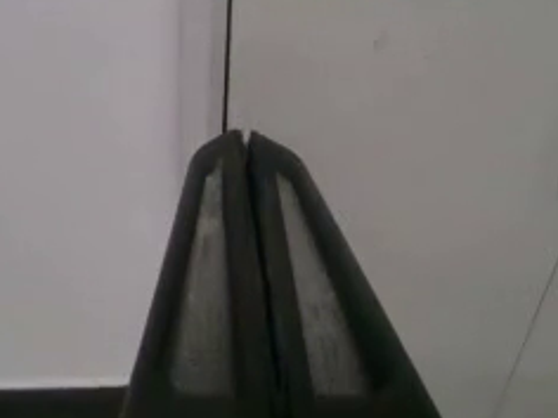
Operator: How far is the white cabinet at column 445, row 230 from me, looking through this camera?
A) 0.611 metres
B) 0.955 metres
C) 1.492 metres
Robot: A)
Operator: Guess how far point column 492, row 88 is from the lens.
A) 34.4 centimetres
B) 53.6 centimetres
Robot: B)
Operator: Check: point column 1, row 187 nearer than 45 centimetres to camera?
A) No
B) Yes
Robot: A)
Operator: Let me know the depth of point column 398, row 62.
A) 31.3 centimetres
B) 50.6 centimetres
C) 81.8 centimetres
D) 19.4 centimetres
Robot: B)
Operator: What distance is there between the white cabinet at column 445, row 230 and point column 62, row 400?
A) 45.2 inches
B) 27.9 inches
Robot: B)
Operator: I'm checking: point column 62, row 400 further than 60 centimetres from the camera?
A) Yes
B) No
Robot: A)
